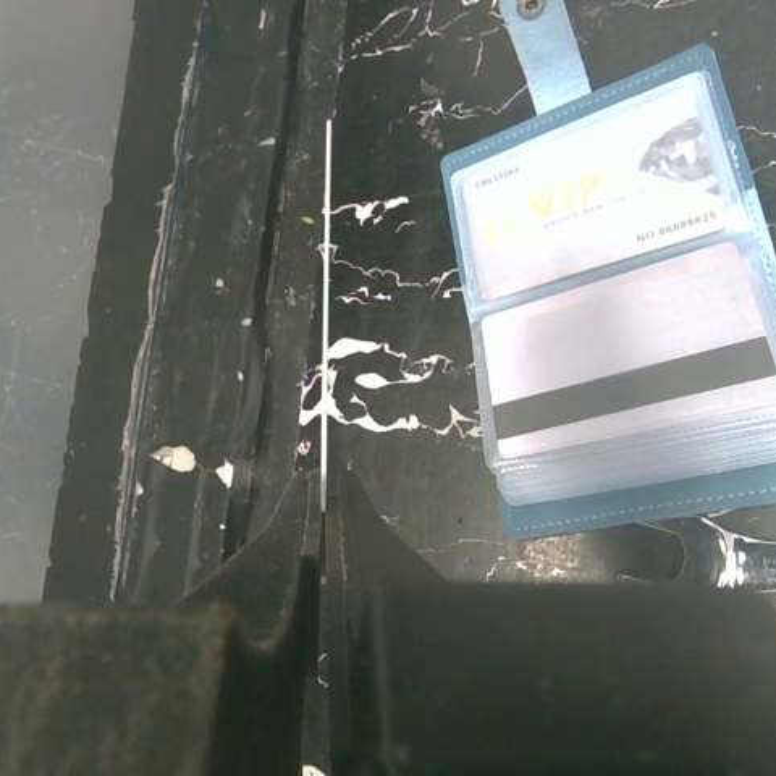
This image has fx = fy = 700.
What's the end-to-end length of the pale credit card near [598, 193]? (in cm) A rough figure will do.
Around 9 centimeters
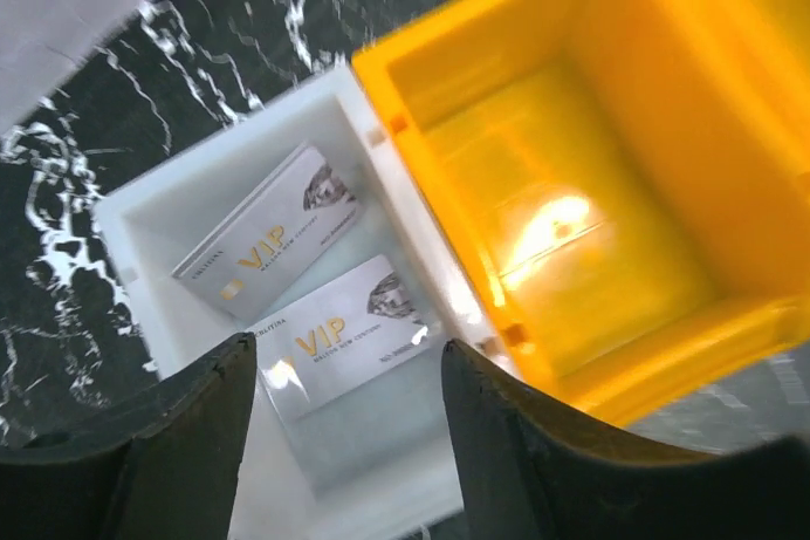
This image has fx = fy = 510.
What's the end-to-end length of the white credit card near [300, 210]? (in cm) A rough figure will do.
Around 9 centimeters
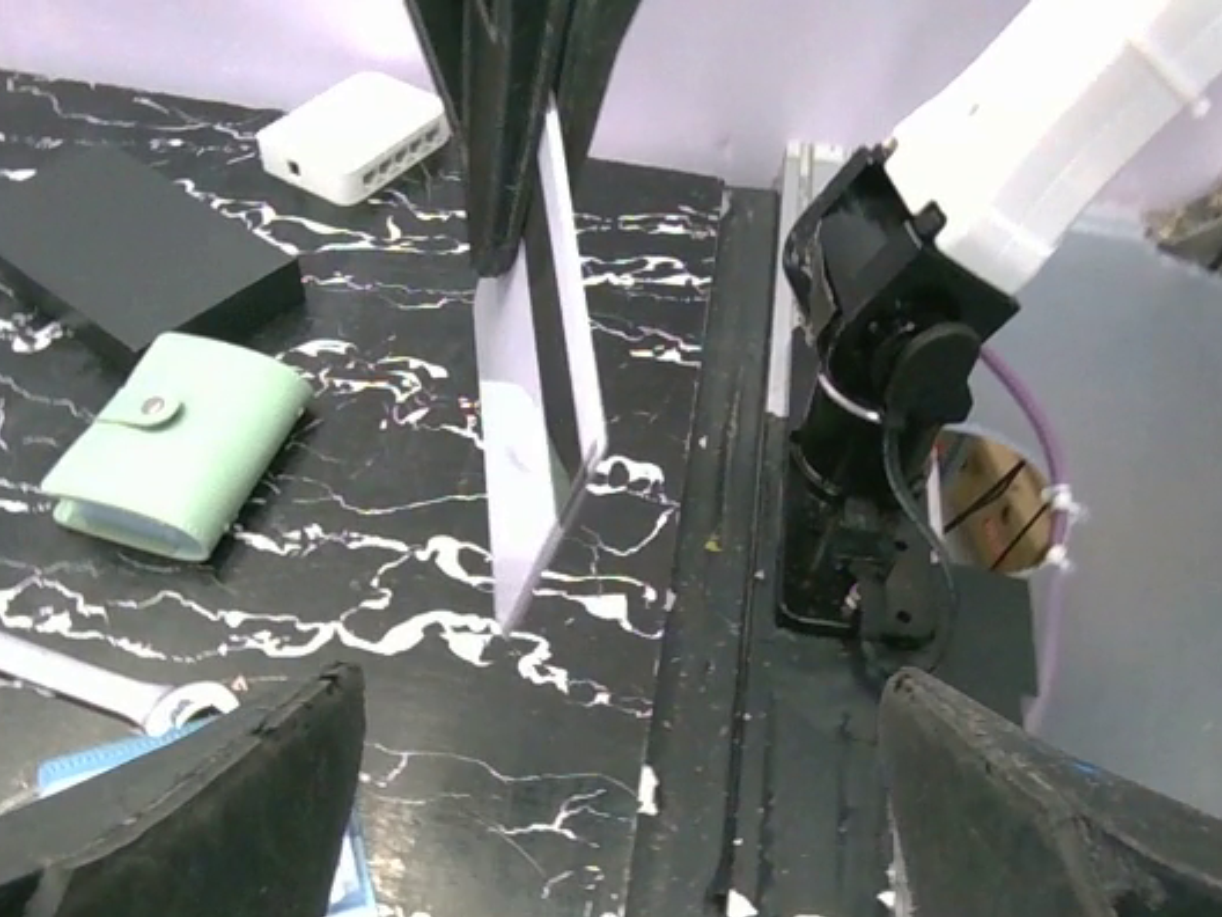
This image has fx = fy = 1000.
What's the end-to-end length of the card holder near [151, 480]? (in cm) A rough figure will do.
Around 11 centimeters
